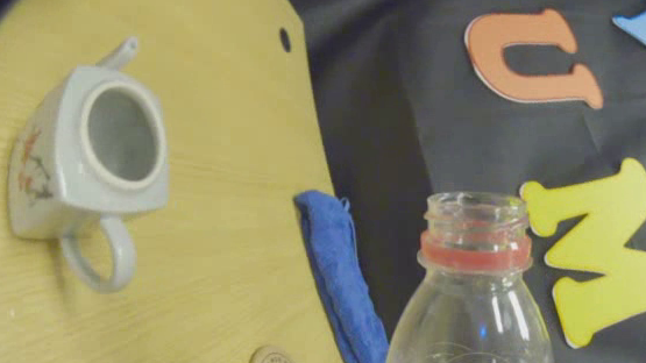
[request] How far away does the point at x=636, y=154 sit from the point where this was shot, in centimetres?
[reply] 60.2cm from the camera.
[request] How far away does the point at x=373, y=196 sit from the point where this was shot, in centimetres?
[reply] 69.8cm from the camera.
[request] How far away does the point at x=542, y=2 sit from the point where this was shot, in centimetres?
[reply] 80.7cm from the camera.
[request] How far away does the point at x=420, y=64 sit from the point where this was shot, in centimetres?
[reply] 77.6cm from the camera.
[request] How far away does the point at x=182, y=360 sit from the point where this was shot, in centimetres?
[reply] 22.1cm from the camera.
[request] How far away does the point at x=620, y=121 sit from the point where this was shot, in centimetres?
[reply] 64.7cm from the camera.
